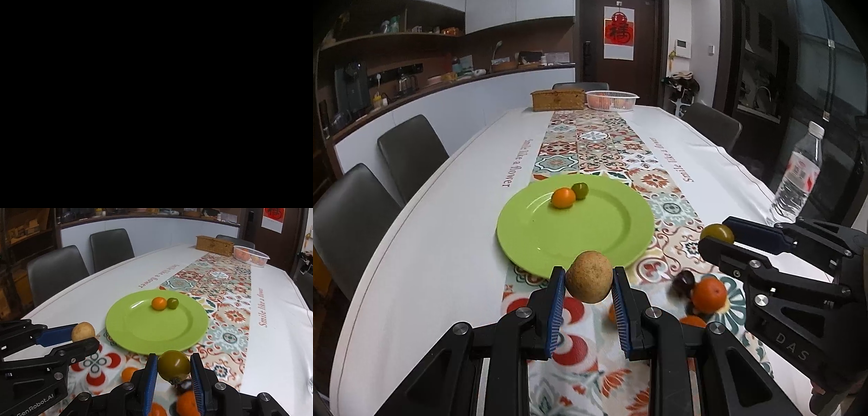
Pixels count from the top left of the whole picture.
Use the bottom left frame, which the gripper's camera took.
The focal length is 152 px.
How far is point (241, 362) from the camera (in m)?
0.253
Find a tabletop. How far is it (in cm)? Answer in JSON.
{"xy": [285, 344], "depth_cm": 29.3}
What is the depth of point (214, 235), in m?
1.702
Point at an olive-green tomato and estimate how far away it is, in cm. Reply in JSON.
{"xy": [174, 365], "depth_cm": 10.8}
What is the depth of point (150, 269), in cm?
59.7
